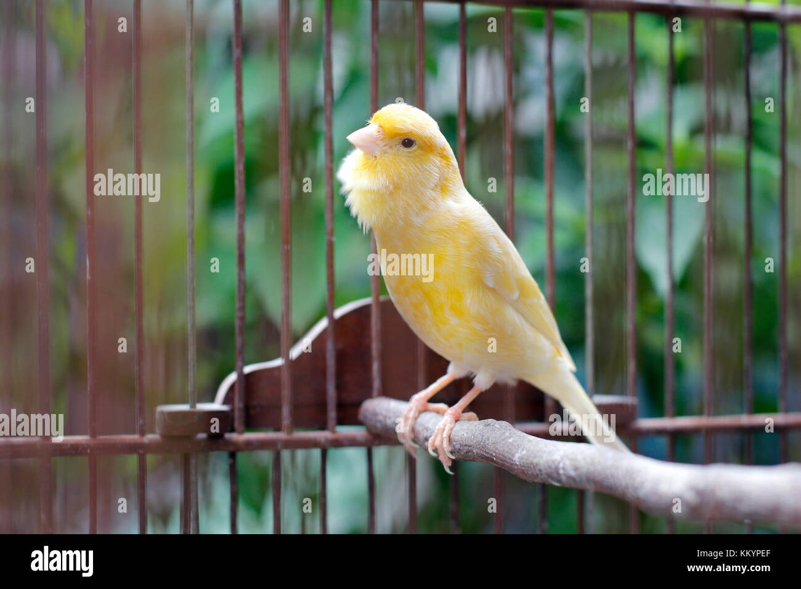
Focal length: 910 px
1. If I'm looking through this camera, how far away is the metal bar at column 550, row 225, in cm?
Estimated at 31.7 centimetres.
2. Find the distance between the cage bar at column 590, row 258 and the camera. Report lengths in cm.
Roughly 31.9 centimetres from the viewpoint.
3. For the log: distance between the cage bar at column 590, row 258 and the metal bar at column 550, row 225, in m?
0.018 metres
